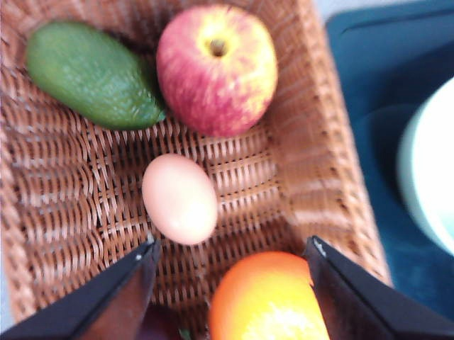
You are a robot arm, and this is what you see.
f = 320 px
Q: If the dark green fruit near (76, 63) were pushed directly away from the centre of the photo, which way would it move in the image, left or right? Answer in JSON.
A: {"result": "left"}
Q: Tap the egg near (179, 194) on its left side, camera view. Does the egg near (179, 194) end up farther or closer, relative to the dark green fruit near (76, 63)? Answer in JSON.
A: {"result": "farther"}
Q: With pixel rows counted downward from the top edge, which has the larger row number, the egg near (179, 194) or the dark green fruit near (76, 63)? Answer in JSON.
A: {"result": "the egg"}
